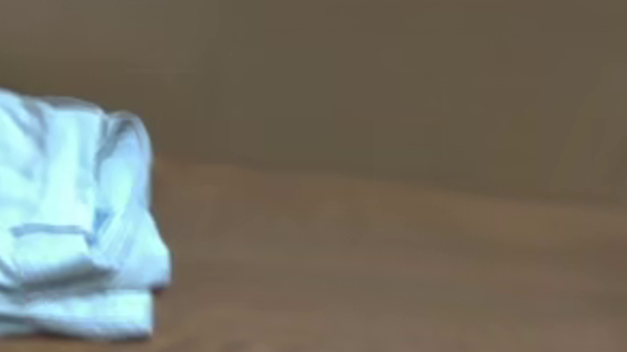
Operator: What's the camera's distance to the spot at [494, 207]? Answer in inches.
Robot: 25.2in
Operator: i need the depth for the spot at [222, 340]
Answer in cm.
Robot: 41.2cm
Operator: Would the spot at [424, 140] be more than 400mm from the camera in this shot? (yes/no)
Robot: yes
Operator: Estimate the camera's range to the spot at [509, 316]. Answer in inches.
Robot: 19.1in
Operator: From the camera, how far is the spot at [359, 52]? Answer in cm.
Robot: 59.4cm
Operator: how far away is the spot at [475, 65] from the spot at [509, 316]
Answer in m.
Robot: 0.228m
